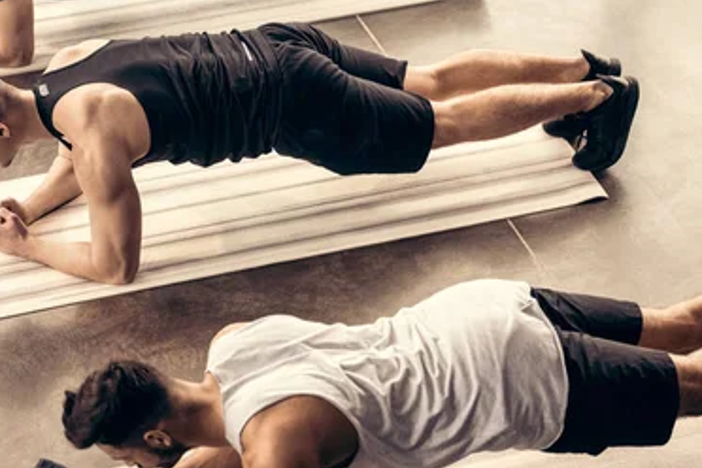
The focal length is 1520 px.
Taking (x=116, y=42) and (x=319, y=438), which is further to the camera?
(x=116, y=42)

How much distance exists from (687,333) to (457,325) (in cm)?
66

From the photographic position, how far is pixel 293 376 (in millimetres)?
3160

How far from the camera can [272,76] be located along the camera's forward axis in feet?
13.9

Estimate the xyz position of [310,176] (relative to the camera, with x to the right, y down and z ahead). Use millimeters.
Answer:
(-127, -180, 4778)

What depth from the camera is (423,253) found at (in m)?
4.46

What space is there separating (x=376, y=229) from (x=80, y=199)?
94 centimetres

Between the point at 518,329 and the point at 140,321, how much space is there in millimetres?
1374

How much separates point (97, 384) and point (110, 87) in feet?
4.10

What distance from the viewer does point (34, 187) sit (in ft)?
15.8

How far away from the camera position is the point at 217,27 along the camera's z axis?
5518 mm

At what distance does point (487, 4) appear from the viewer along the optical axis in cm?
557

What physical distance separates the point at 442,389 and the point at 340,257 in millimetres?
1268

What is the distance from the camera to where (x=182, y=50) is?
14.1ft

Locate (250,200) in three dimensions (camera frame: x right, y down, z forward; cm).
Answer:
(-31, -10, 469)

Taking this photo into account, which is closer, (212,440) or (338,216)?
(212,440)

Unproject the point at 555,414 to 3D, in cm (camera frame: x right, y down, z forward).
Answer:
(44, 39, 328)

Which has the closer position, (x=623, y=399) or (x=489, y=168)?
(x=623, y=399)

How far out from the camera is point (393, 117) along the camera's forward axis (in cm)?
436

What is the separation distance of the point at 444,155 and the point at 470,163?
9 centimetres

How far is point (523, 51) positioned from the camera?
520 cm
